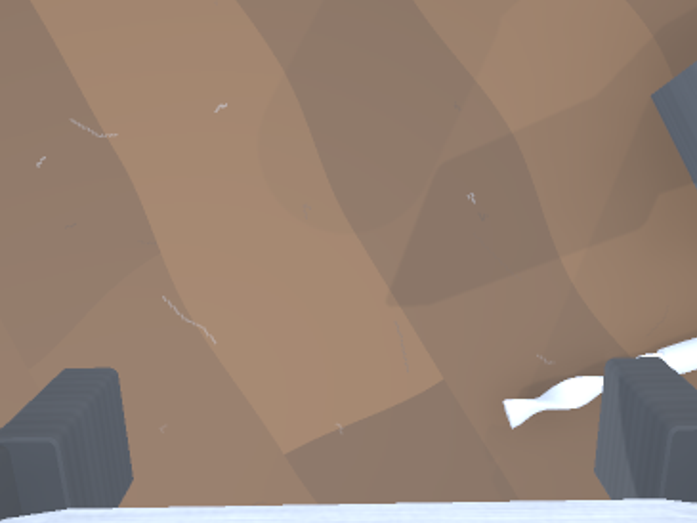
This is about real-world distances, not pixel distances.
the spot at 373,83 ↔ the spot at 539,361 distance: 8 centimetres.
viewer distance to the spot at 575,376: 17 centimetres.
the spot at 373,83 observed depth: 18 centimetres.
